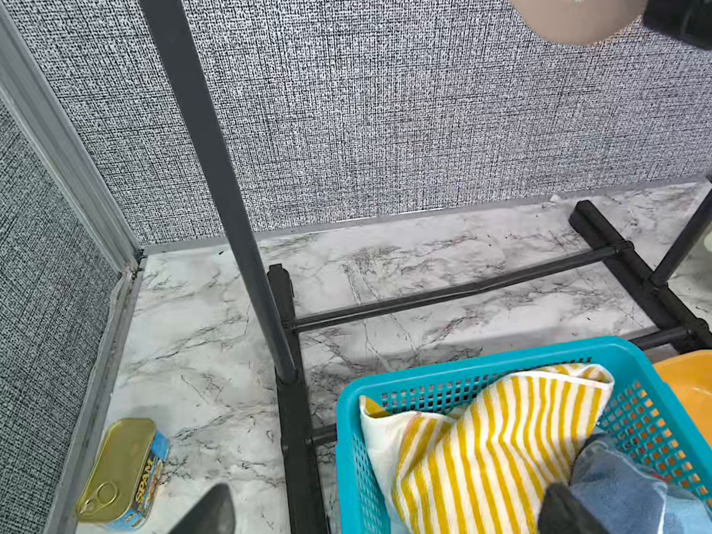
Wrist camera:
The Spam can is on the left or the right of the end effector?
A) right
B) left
B)
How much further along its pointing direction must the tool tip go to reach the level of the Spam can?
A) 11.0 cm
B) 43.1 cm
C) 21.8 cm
C)
